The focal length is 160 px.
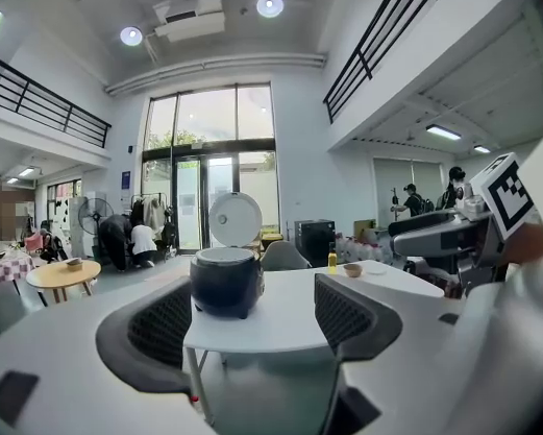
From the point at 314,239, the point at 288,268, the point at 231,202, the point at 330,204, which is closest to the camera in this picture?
the point at 231,202

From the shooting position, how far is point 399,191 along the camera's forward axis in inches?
164.66

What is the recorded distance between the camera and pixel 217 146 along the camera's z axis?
3964 millimetres

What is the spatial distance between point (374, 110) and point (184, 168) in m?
4.607

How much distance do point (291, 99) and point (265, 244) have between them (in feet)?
13.103

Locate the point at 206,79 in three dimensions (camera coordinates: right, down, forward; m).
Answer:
(-1.901, -4.151, 3.533)

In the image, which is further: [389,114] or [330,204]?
[330,204]

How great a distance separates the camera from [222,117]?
13.025ft

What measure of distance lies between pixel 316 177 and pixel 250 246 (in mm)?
2358

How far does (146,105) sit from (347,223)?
284.63 inches

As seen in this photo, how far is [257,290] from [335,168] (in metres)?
4.074

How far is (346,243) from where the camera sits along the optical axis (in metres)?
3.419

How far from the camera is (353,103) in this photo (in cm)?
238.5

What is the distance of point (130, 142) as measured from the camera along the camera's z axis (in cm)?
348.7

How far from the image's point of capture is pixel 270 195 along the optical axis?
4.203 metres

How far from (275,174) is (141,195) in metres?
4.031

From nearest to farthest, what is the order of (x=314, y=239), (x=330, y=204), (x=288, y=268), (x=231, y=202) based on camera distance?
1. (x=231, y=202)
2. (x=288, y=268)
3. (x=314, y=239)
4. (x=330, y=204)

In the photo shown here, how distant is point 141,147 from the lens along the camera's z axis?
146.83 inches

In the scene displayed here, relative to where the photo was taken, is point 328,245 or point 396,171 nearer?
point 328,245

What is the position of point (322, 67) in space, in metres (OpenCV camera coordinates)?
(1.687, -4.521, 3.562)

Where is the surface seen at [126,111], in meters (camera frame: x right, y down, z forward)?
(-4.816, -3.470, 3.347)

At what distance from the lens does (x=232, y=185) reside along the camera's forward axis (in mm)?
4128

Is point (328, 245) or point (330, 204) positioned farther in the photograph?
point (330, 204)
